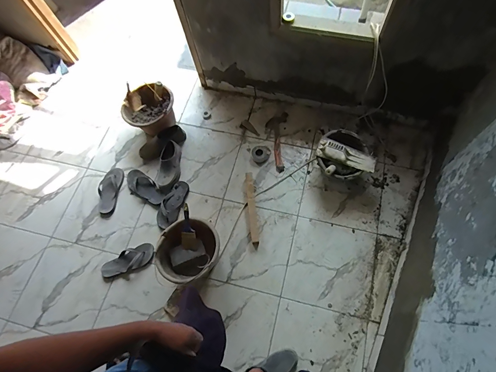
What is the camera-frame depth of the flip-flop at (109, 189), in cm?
155.9
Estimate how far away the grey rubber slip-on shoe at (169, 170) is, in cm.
157.4
